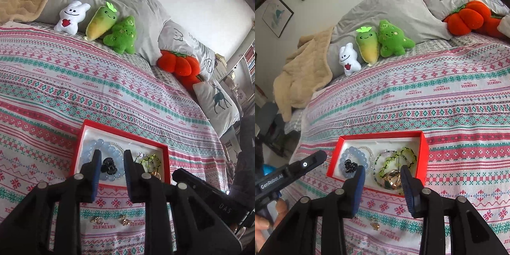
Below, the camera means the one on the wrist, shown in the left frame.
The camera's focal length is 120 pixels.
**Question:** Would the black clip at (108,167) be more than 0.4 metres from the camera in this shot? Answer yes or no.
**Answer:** No

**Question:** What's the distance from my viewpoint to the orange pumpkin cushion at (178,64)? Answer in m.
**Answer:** 0.628 metres

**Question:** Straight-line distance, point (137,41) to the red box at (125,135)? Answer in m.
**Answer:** 0.555 metres

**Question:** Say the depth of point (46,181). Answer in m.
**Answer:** 0.136 metres

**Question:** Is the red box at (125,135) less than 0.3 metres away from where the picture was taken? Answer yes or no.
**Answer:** Yes

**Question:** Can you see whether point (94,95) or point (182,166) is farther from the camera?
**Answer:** Point (182,166)

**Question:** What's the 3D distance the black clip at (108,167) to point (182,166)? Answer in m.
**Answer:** 0.258 metres

